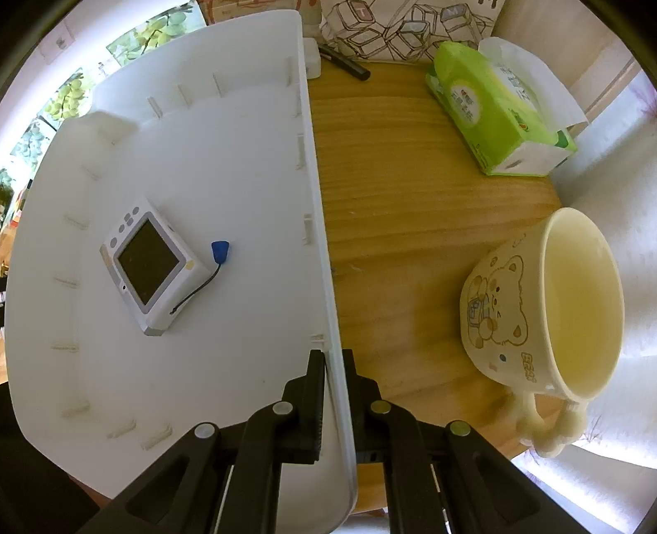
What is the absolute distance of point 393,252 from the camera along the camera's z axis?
7.87 inches

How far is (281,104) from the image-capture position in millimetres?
216

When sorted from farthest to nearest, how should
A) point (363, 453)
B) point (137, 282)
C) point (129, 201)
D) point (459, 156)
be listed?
point (459, 156) > point (129, 201) > point (137, 282) > point (363, 453)

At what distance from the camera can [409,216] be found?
0.685 feet

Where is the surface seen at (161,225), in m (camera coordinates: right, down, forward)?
(-0.126, -0.034, 0.163)

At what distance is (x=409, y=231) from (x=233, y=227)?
140mm

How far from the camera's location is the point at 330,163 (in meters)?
0.22

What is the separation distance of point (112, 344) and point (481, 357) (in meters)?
0.30

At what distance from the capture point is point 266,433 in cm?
6.2

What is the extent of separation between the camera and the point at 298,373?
157 mm

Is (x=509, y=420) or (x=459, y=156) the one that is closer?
(x=509, y=420)

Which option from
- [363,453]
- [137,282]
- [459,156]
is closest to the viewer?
[363,453]

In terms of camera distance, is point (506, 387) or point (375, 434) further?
point (506, 387)

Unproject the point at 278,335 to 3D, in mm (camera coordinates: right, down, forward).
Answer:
(-34, 45, 164)

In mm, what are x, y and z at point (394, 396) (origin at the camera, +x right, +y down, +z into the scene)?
(50, 96, 171)

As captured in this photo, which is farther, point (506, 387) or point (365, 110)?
point (365, 110)

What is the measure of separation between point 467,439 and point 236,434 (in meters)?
0.07

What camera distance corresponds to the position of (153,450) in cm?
13.4

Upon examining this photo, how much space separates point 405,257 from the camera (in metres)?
0.20

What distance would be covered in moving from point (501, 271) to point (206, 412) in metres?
0.22

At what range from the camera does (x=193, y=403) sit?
15.0 cm

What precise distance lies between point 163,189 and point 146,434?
8.50 inches

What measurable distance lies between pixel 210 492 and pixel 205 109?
0.31 m
